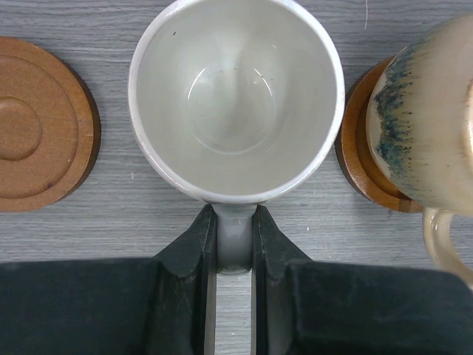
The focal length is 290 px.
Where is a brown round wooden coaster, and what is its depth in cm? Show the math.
Position in the image: (49, 121)
Opposite edges: (50, 53), (50, 203)
Span in the image = 203 - 53 = 150 px
Real span: about 9.4 cm
Distance from the camera = focal length * real span / span in the image = 290 * 9.4 / 150 = 18.2 cm
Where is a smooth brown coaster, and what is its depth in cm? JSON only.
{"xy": [360, 169], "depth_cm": 19.5}
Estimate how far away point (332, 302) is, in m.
0.03
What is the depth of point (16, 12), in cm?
18.1
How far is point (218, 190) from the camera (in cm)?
11.1
